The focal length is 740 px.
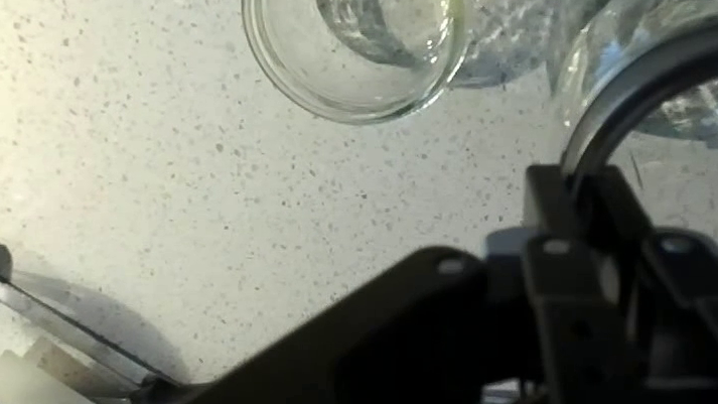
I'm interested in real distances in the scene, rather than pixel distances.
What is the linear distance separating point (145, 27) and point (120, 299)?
159 mm

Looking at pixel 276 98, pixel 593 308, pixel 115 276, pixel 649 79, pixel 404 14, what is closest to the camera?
pixel 593 308

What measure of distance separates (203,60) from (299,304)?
0.139 meters

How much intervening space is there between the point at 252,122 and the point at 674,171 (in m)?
0.201

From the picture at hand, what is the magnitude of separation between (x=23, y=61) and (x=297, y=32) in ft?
0.463

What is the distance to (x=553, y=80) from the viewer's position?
32.4 cm

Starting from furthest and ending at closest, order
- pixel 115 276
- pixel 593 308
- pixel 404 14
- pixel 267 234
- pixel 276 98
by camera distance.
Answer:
pixel 115 276, pixel 267 234, pixel 276 98, pixel 404 14, pixel 593 308

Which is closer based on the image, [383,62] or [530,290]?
[530,290]

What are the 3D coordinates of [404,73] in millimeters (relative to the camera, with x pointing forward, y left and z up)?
(334, -21, 59)

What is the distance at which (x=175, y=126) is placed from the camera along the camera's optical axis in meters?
0.374

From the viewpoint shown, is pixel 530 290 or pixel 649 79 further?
pixel 649 79

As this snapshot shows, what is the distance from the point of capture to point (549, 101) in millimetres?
325

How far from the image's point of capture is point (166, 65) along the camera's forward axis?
14.20 inches

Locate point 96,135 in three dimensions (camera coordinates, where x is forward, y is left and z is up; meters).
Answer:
(0.387, 0.131, 0.034)

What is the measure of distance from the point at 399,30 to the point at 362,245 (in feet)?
0.376

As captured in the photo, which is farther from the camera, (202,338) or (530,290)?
(202,338)

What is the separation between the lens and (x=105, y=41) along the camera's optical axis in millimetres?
363

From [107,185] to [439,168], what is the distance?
0.573 feet

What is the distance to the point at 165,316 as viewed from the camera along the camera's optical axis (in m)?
0.432

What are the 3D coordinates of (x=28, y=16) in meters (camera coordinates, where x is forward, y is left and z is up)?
(0.366, 0.156, 0.089)

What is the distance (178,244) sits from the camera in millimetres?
407

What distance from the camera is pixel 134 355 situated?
449 mm

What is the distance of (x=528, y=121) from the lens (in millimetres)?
332
